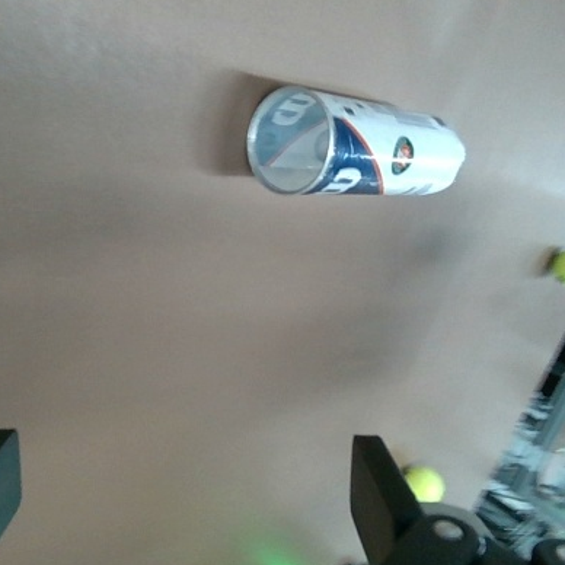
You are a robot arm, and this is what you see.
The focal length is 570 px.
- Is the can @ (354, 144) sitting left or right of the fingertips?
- Right
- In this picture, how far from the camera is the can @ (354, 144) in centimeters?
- Around 39.5 cm
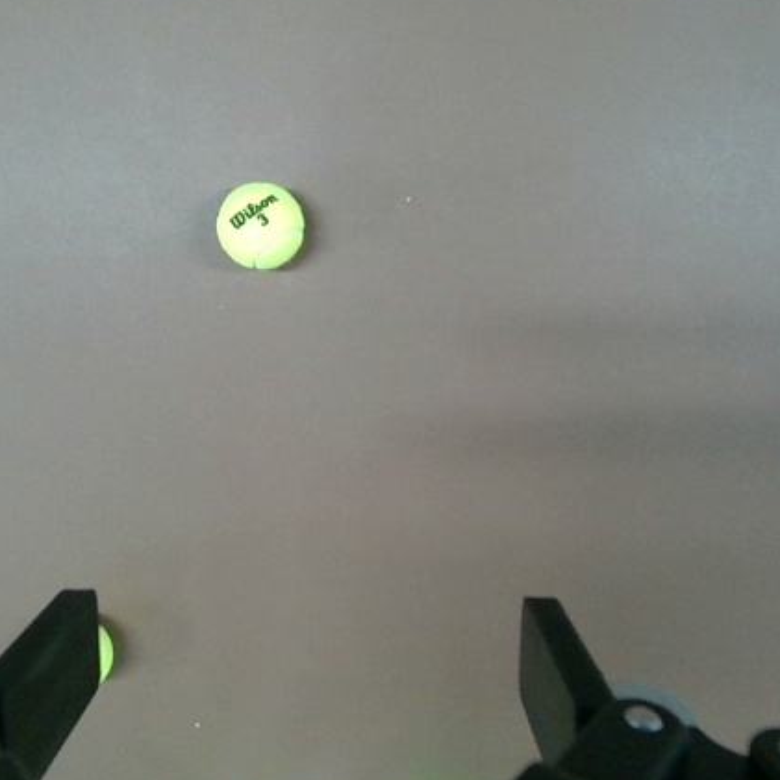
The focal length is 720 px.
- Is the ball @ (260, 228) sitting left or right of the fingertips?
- Left
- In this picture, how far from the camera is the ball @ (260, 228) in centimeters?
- Around 55.2 cm
